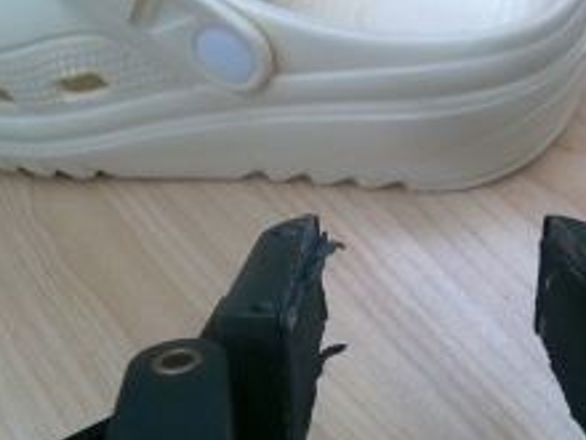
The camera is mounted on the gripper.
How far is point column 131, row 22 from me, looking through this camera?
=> The camera sees point column 131, row 22 at a depth of 16.0 centimeters.
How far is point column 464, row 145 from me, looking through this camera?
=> The camera sees point column 464, row 145 at a depth of 15.9 centimeters.
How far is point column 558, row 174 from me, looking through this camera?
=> The camera sees point column 558, row 174 at a depth of 17.0 centimeters.
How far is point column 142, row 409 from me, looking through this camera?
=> The camera sees point column 142, row 409 at a depth of 6.5 centimeters.
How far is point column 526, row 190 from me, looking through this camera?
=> The camera sees point column 526, row 190 at a depth of 17.0 centimeters.
